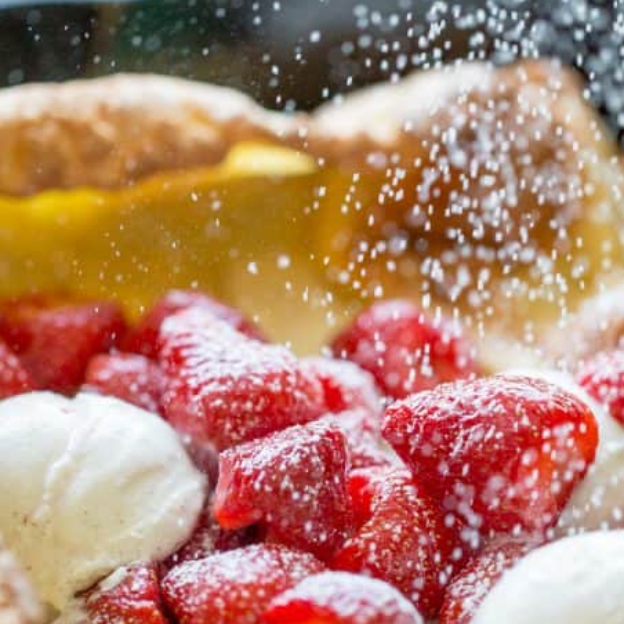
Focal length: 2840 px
The span of the red strawberry seen at (496,450) from edge to edge is 31 millimeters.
Judging by eye, the red strawberry seen at (496,450) is 511 millimeters from the camera.
The vanilla ice cream scoop seen at (612,605) is at a depth of 468 millimeters.
